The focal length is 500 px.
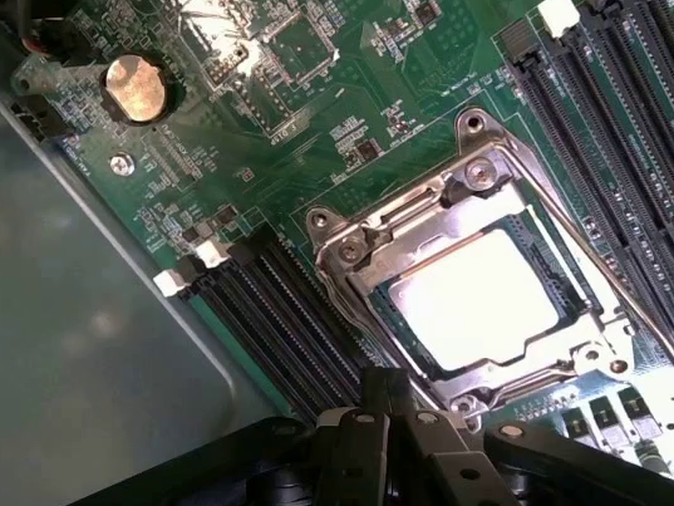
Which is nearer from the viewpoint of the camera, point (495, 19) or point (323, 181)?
point (495, 19)

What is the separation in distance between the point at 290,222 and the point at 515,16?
0.089 metres

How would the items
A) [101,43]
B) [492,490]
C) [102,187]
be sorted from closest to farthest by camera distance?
[492,490]
[101,43]
[102,187]

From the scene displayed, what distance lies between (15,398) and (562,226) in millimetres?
162

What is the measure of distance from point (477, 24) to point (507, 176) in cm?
4.2

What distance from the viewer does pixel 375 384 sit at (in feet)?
0.442

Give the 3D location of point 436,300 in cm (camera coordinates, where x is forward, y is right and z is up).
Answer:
(15.6, 3.1, -1.5)

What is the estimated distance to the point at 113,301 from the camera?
0.162 metres

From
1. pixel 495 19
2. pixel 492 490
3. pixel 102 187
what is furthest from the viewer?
pixel 102 187

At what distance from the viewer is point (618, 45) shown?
12.1 centimetres

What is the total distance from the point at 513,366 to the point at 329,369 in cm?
6.4

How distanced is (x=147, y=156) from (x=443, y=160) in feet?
0.316

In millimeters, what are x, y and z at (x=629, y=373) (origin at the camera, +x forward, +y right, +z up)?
(161, 96, -40)

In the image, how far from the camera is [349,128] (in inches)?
5.78

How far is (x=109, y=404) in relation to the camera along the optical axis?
14.6 centimetres

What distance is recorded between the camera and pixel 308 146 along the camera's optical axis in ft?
0.497

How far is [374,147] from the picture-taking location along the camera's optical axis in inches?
5.81

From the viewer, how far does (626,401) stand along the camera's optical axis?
16.7cm

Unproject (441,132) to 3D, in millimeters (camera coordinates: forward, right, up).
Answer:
(142, 30, 35)

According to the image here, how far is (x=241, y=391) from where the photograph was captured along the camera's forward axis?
188 millimetres

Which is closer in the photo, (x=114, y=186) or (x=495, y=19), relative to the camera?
(x=495, y=19)

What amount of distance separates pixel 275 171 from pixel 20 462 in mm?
108

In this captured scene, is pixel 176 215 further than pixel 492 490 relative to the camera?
Yes
